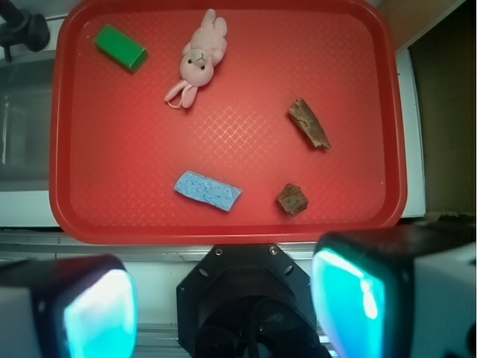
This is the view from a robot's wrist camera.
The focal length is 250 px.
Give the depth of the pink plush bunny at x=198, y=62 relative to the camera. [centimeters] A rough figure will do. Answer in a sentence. The pink plush bunny at x=198, y=62 is at a depth of 26 cm.
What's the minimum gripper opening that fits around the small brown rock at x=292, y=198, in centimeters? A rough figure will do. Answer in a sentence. To grasp the small brown rock at x=292, y=198, the gripper must open about 3 cm.
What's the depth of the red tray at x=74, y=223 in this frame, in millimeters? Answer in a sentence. The red tray at x=74, y=223 sits 266 mm from the camera.
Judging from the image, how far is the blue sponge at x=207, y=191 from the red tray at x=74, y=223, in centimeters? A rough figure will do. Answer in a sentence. The 3D distance between the blue sponge at x=207, y=191 and the red tray at x=74, y=223 comes to 15 cm.
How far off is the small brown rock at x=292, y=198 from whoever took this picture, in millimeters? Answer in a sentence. The small brown rock at x=292, y=198 is at a depth of 270 mm.
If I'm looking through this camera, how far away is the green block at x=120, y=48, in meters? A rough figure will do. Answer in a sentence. The camera sees the green block at x=120, y=48 at a depth of 0.27 m.
